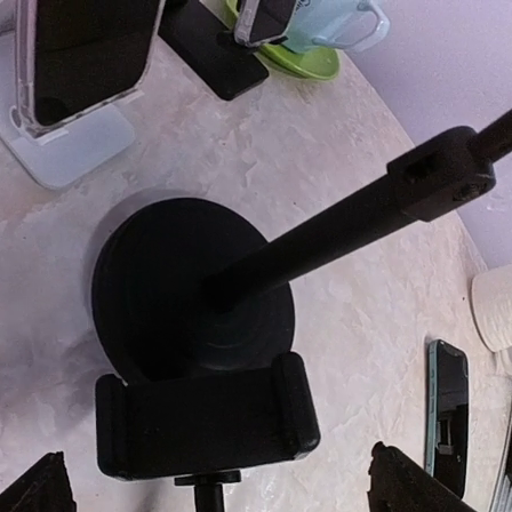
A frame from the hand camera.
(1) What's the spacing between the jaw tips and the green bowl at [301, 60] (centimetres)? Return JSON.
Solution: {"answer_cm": 37.0}
